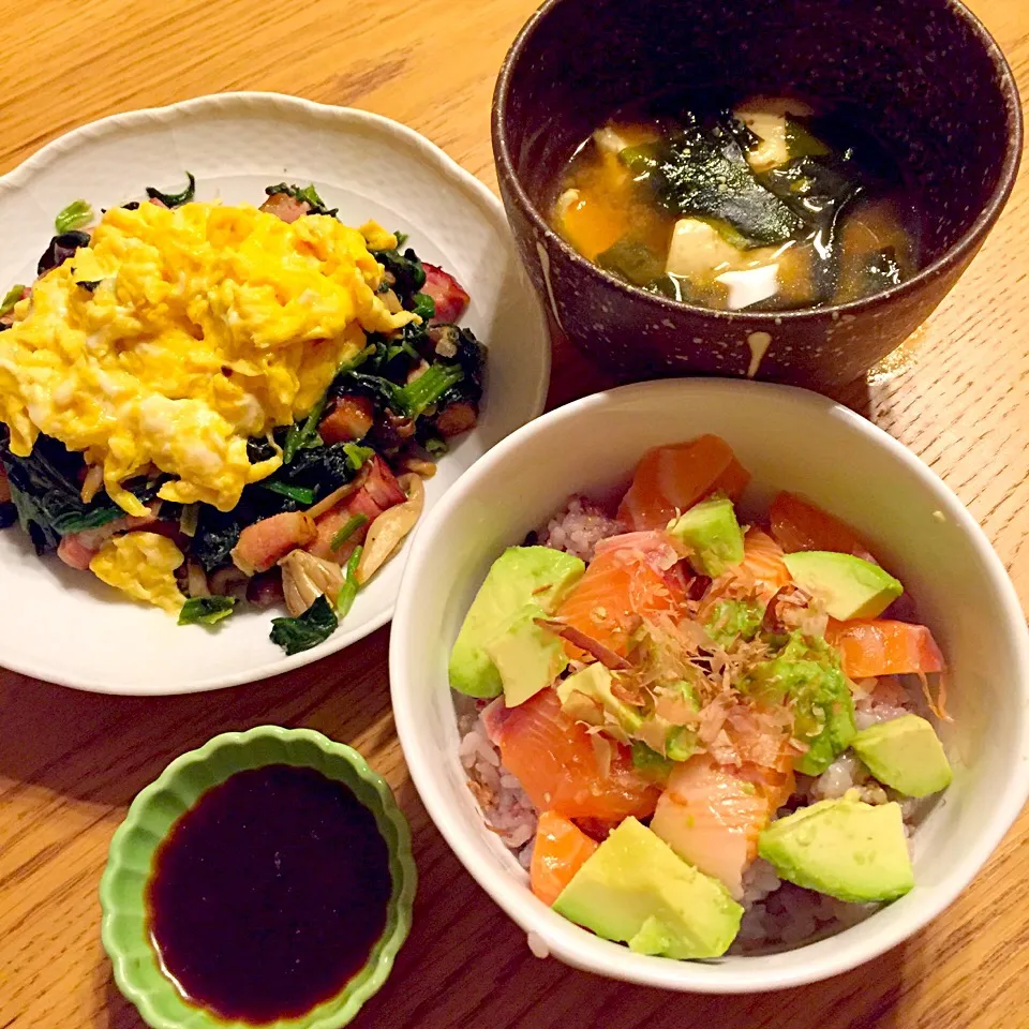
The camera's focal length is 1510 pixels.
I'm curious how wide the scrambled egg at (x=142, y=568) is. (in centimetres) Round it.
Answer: My estimate is 2cm.
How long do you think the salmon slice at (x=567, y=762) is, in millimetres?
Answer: Around 43mm, longest side.
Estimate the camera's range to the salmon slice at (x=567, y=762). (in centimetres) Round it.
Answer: The depth is 33cm.
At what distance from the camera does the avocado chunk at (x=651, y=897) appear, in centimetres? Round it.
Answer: 31cm or so.
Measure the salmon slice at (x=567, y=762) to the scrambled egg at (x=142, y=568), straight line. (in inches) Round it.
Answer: My estimate is 6in.
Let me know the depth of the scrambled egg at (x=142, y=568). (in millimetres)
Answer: Approximately 422mm.
